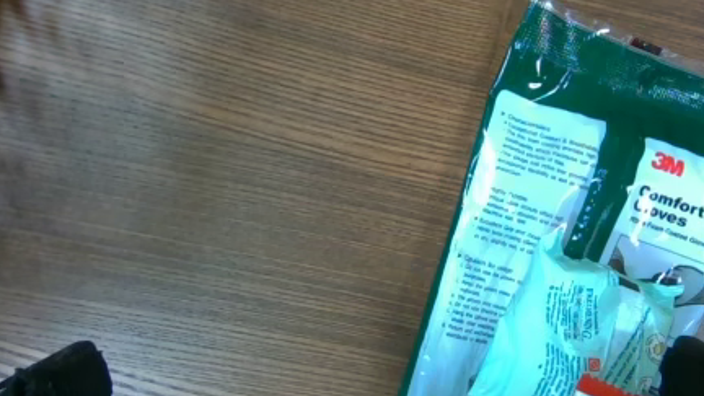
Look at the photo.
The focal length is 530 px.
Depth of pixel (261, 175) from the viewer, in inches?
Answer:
around 9.8 inches
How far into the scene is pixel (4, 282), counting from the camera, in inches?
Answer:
around 9.9 inches
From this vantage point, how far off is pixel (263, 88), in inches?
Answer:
around 9.7 inches
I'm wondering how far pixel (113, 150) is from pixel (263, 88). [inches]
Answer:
around 2.9 inches
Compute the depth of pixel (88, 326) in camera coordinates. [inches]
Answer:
around 10.0 inches
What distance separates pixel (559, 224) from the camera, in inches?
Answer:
around 9.3 inches
